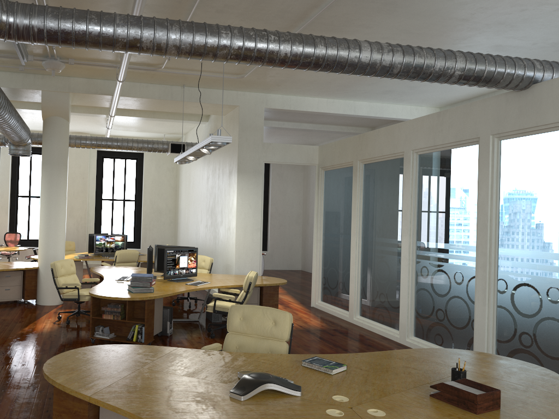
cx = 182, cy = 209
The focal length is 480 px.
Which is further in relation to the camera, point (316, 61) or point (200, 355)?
point (316, 61)

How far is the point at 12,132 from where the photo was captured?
368 inches

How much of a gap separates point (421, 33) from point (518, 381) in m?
4.89

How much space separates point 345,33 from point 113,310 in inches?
197

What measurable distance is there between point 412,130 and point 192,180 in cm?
762

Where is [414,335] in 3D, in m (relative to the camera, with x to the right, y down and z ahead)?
(3.45, 1.88, 7.21)

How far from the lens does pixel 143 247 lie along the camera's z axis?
1649cm

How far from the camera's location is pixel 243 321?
4.55 m

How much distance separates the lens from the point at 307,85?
30.7ft

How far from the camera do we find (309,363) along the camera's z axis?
3.62 metres

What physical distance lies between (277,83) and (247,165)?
5.66ft

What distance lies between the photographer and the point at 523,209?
5483 mm

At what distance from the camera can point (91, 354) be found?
3.77 meters

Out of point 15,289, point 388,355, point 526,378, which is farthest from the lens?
point 15,289

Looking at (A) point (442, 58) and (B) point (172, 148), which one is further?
(B) point (172, 148)

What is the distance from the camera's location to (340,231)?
9.41 m

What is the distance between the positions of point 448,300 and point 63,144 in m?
7.16

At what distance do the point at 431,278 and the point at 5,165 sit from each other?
42.6 ft

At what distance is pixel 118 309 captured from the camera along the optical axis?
6682mm

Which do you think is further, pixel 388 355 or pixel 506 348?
pixel 506 348

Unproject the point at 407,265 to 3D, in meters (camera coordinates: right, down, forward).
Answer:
(3.39, 0.85, 7.30)

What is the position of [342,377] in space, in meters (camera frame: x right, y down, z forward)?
(1.13, 1.19, 3.43)

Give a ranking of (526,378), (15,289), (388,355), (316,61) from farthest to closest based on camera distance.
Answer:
(15,289) → (316,61) → (388,355) → (526,378)
